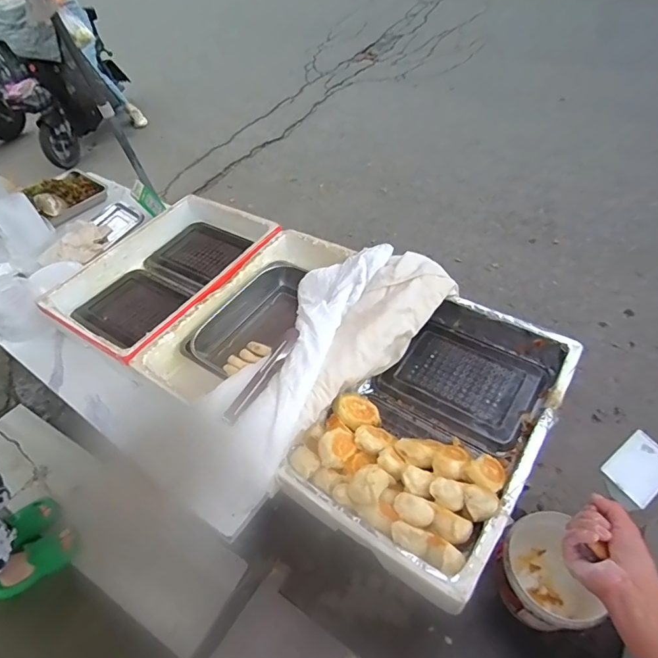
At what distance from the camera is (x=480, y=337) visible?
1087 mm

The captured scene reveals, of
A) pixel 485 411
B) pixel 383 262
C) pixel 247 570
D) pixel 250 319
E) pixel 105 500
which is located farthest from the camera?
pixel 105 500

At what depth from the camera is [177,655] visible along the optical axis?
4.241 ft

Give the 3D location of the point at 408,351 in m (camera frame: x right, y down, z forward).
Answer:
(0.196, 0.056, 1.074)

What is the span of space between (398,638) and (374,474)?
0.804m

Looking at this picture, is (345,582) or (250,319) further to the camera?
(345,582)

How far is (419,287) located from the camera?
1.015m

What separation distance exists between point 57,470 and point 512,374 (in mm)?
1753

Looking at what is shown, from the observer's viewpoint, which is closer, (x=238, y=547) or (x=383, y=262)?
(x=383, y=262)

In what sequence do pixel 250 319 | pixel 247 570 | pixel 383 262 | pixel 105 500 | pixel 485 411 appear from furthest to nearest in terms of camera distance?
pixel 105 500 > pixel 247 570 > pixel 250 319 > pixel 383 262 > pixel 485 411

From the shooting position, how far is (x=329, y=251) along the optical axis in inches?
48.52

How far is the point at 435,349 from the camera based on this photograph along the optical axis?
3.488 feet

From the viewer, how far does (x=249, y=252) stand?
124.1 cm

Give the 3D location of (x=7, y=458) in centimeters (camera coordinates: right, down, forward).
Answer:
(-130.1, 52.4, 178.1)

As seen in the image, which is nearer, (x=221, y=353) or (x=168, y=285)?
(x=221, y=353)

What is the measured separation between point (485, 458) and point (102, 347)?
90.8 centimetres

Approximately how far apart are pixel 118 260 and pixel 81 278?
116mm

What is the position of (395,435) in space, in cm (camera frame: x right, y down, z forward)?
(14.0, 22.3, 91.9)

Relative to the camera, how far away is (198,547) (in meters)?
1.396

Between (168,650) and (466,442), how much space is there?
1120 millimetres

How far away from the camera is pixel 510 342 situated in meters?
1.031

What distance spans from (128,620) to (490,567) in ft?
3.678

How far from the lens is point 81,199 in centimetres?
176.8
